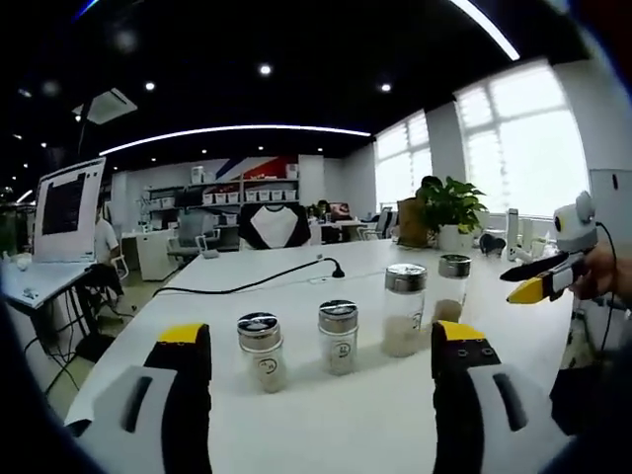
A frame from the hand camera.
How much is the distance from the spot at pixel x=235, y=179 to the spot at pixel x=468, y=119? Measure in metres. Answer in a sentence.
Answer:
The direct distance between the spot at pixel x=235, y=179 and the spot at pixel x=468, y=119 works out to 4.94 m.
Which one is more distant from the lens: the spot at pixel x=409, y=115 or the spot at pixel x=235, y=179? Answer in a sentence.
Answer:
Between the spot at pixel x=409, y=115 and the spot at pixel x=235, y=179, the object deeper in the scene is the spot at pixel x=235, y=179.
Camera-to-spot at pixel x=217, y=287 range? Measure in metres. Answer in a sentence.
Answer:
The camera sees the spot at pixel x=217, y=287 at a depth of 0.51 m.
